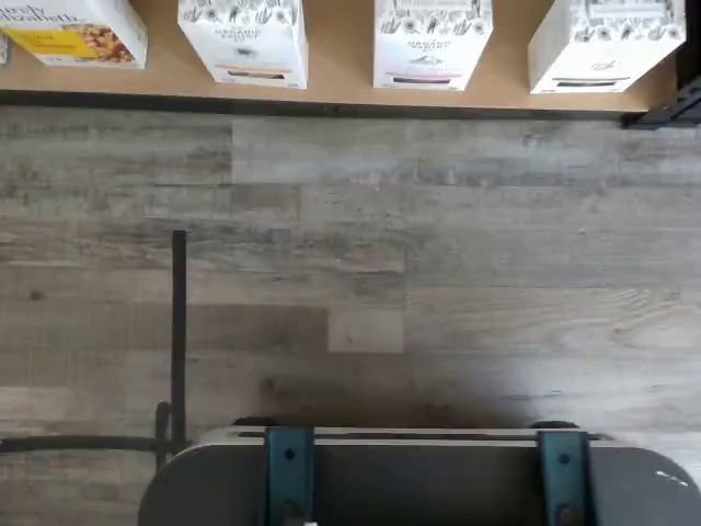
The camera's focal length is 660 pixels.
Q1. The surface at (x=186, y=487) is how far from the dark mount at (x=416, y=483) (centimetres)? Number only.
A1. 20.1

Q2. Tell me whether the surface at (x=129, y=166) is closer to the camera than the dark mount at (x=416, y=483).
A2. No.

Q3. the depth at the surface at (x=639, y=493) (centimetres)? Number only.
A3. 56.9

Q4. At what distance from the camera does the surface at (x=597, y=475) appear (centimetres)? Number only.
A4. 57.0

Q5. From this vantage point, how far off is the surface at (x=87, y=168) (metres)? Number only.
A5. 0.936

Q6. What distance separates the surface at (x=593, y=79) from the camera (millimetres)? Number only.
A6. 809

